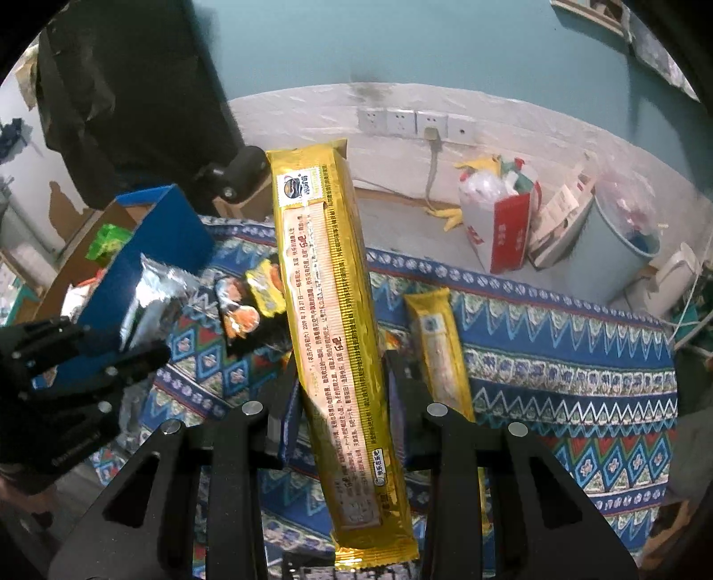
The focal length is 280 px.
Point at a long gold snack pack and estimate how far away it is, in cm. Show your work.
Location: (317, 228)
Opposite edges: (297, 363), (377, 349)
Size in pixels = √((377 - 297)² + (363 - 349)²) = 81 px
Physical size ≈ 2.8 cm
Distance = focal length × physical size / size in pixels = 280 × 2.8 / 81 = 9.7 cm
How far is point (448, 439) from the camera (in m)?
0.06
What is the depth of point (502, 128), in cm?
52.8
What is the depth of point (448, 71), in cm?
47.3
